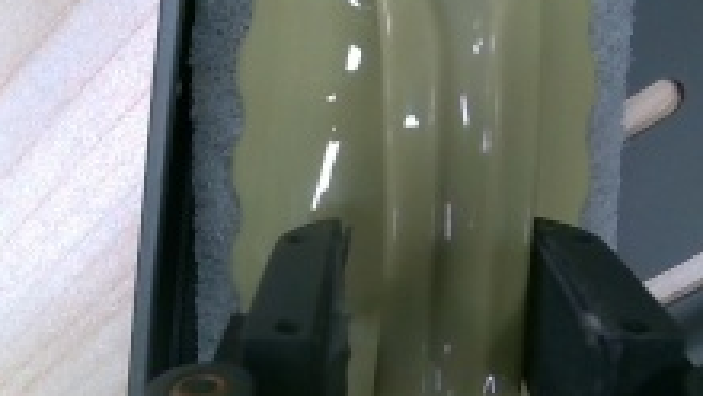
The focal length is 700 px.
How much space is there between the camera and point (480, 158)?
0.090 metres

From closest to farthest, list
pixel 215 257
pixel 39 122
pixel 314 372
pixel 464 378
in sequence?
pixel 314 372
pixel 464 378
pixel 215 257
pixel 39 122

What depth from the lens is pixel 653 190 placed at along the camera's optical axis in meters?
0.156

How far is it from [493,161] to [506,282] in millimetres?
16

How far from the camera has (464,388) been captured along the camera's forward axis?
0.093 meters

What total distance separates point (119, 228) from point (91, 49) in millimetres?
37

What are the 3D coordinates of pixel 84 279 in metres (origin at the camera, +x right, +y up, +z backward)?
(-0.057, -0.018, -0.149)

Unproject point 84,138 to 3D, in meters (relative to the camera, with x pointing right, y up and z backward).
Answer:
(-0.055, 0.012, -0.145)

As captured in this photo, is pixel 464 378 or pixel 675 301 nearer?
pixel 464 378

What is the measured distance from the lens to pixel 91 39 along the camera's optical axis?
0.466ft

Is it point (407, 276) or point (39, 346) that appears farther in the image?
point (39, 346)

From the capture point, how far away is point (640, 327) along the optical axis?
74mm

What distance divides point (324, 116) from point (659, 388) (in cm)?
5.3

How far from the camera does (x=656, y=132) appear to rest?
0.504ft

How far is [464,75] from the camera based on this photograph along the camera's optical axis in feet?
0.295

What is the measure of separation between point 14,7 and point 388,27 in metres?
0.089

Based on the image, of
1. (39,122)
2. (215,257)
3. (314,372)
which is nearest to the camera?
(314,372)

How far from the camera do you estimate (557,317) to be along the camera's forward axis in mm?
84

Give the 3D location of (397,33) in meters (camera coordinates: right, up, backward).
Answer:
(0.006, 0.021, -0.089)

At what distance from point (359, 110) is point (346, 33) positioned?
0.41 inches

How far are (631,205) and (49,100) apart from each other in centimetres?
12.7

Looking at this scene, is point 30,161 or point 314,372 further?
point 30,161

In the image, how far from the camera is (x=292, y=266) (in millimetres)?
85
